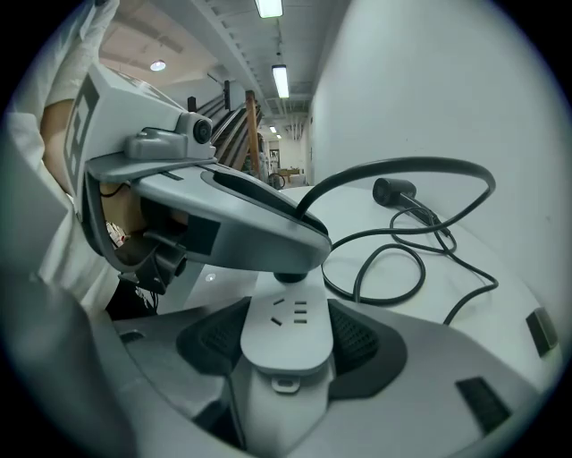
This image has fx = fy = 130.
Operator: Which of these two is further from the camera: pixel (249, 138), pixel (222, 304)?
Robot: In this photo, of pixel (249, 138) and pixel (222, 304), the more distant one is pixel (249, 138).
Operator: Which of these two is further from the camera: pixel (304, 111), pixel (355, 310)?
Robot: In this photo, of pixel (304, 111) and pixel (355, 310), the more distant one is pixel (304, 111).
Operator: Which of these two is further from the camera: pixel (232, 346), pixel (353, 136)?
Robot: In this photo, of pixel (232, 346) and pixel (353, 136), the more distant one is pixel (353, 136).
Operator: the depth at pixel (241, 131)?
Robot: From the lens, pixel (241, 131) is about 174.0 cm away.
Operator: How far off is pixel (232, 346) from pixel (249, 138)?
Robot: Pixel (249, 138) and pixel (232, 346) sit about 286.2 cm from each other.
